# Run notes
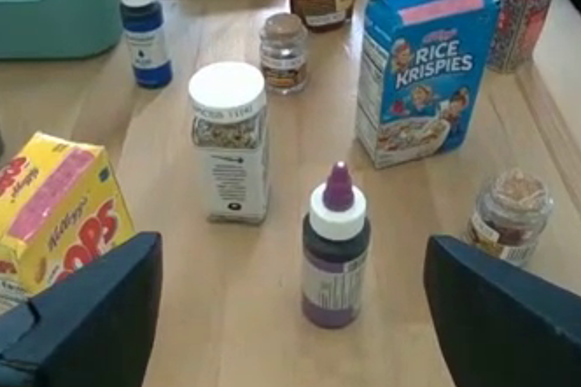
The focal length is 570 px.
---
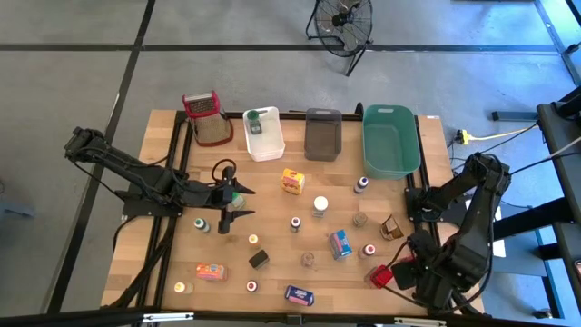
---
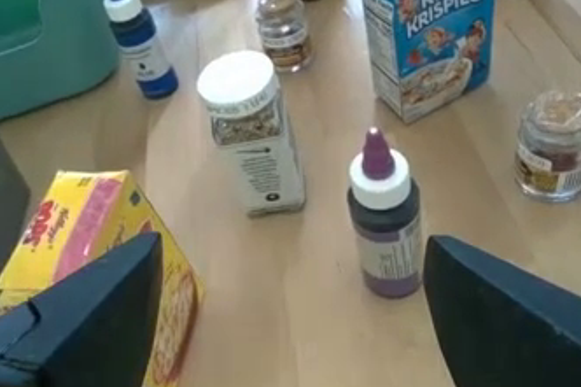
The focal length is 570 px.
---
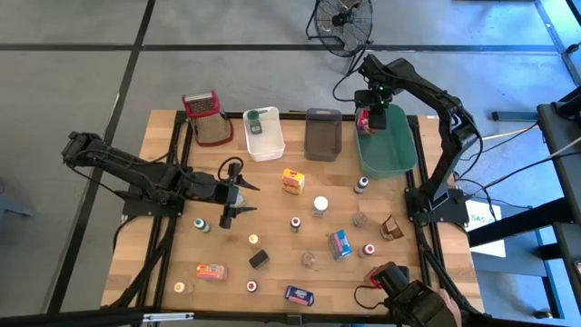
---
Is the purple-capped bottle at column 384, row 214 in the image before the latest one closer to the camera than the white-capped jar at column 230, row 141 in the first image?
Yes.
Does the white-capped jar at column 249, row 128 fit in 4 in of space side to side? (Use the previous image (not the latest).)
Yes.
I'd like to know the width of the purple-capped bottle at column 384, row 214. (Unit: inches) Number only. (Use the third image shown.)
1.3
